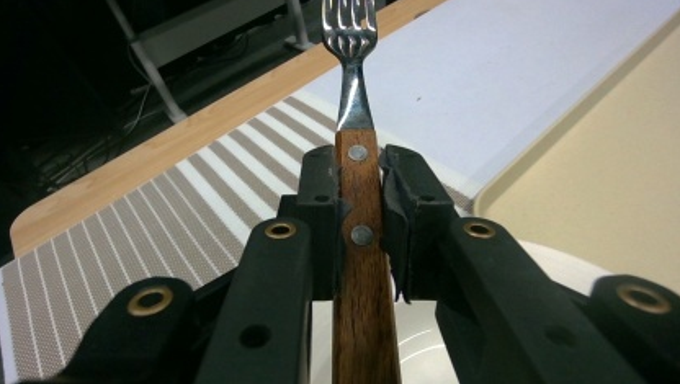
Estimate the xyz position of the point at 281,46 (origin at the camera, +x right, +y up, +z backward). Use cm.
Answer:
(-30.9, 77.4, -188.1)

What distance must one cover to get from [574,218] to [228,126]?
31.8cm

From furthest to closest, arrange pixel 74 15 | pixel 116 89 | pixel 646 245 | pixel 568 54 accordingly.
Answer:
pixel 116 89 → pixel 74 15 → pixel 568 54 → pixel 646 245

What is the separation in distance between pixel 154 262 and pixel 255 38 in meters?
1.858

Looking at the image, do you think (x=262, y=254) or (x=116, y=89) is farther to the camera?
(x=116, y=89)

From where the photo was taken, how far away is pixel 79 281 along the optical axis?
252 mm

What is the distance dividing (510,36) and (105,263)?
441 millimetres

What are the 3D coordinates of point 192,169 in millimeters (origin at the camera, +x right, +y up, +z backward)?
(-134, 21, -319)

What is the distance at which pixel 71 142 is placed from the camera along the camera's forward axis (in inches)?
57.16

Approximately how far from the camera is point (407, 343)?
0.177 meters

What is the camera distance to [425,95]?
0.338m

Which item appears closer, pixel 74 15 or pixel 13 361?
pixel 13 361

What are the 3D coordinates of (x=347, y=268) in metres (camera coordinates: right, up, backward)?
(0.002, -0.020, -0.091)

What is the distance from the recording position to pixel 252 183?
0.962 ft

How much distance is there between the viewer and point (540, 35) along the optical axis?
37.7 cm

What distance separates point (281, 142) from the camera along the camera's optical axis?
324 mm

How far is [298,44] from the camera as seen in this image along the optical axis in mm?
1854

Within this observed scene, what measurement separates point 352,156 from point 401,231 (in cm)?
3.6

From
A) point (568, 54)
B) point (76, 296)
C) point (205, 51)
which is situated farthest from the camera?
point (205, 51)

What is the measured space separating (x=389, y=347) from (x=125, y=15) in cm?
165.2

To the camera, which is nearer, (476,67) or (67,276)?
(67,276)

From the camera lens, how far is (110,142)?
1.514 meters

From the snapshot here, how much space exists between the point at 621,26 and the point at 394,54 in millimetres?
230
